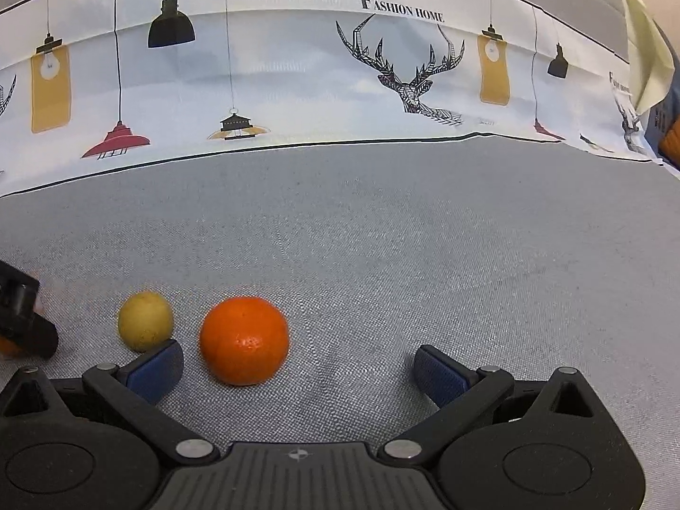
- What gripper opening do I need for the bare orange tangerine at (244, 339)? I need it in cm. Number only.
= 3
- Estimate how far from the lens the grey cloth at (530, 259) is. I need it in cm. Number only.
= 20
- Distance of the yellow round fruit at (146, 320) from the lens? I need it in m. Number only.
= 0.14
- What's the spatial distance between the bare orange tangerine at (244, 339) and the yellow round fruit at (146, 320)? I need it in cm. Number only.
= 5
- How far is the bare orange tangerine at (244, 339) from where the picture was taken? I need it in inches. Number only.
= 5
